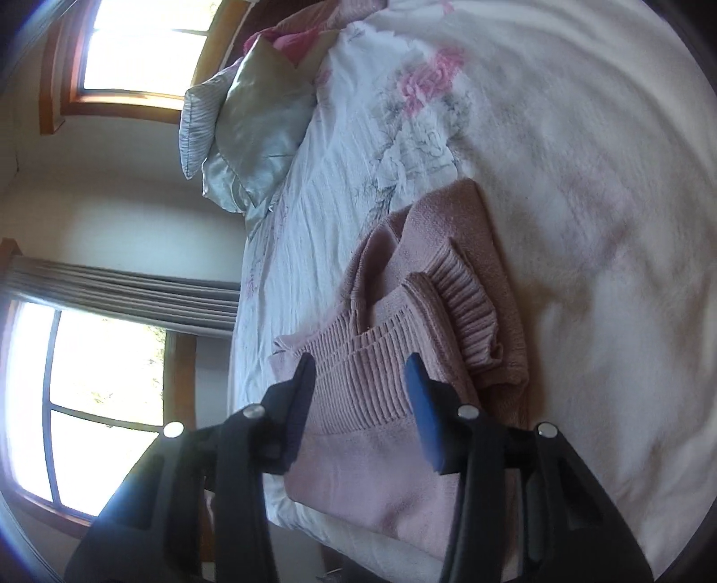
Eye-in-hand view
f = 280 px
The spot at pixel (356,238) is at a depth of 36 cm.
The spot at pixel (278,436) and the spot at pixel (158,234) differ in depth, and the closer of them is the spot at pixel (278,436).
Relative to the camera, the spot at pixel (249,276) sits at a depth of 95 cm.
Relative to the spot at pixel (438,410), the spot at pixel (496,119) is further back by 10 cm.
